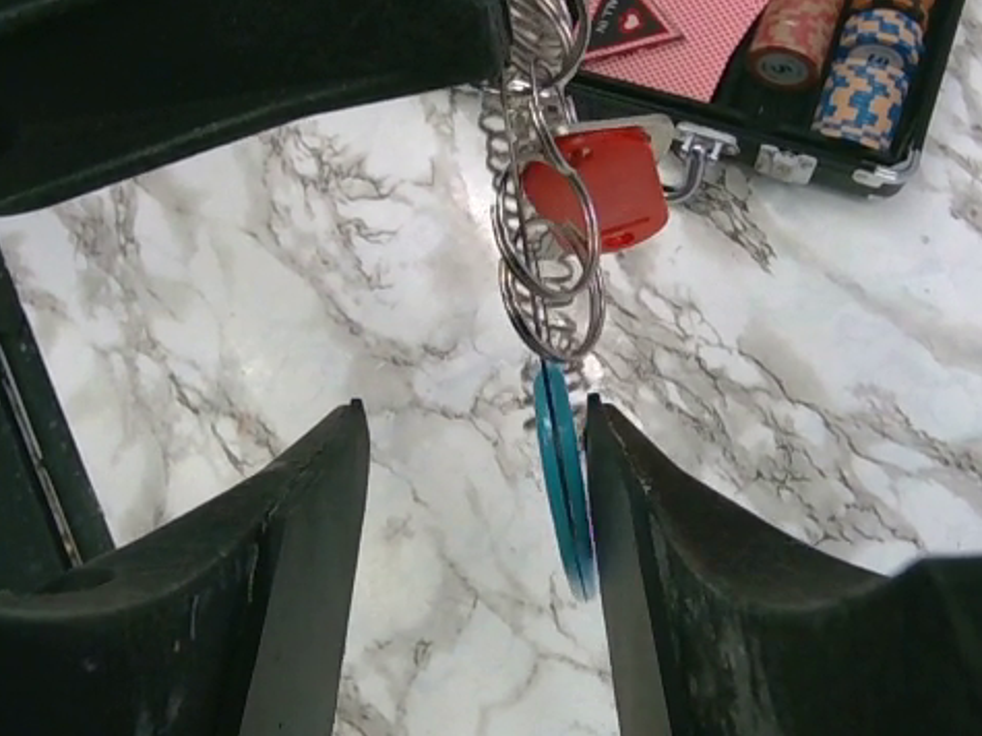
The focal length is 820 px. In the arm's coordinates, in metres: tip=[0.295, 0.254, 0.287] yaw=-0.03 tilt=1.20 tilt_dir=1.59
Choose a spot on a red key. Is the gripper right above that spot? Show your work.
Red key: pixel (600, 187)
Where the gripper would land: (567, 525)
Offset right in the image ≈ 0.025 m
Offset up in the image ≈ 0.035 m
Image right, in the arm's axes = (cos(yaw), sin(yaw)) = (cos(-0.03), sin(-0.03)) = (1.000, -0.030)
Image up, in the arm's axes = (-sin(yaw), cos(yaw)) = (0.030, 1.000)
Move = offset right × image right + offset up × image up = 0.025 × (1.000, -0.030) + 0.035 × (0.030, 1.000) = (0.026, 0.034) m
Goal = tip + move = (0.295, 0.254) + (0.026, 0.034) = (0.321, 0.288) m
Length of the move = √(0.026² + 0.034²) = 0.043 m
Lined up (within 0.02 m)? 0.043 ≥ 0.02, so no
